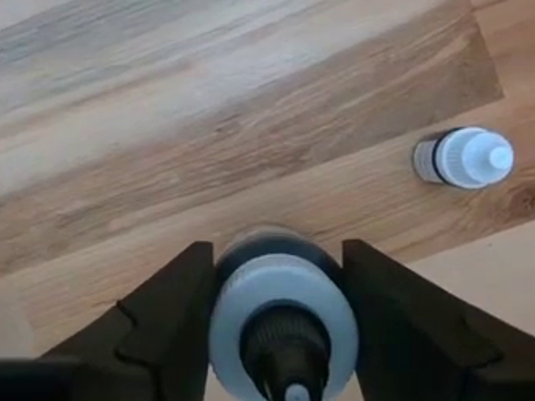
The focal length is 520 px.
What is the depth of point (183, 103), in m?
0.188
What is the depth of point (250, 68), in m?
0.185
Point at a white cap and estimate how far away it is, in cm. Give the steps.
Position in the image: (473, 149)
Edges: (435, 157), (513, 157)
Size in pixels = 513 - 435 = 78 px
Actual size ≈ 2.3 cm
Depth = focal length × actual size / size in pixels = 520 × 2.3 / 78 = 15.3 cm
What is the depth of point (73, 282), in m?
0.193
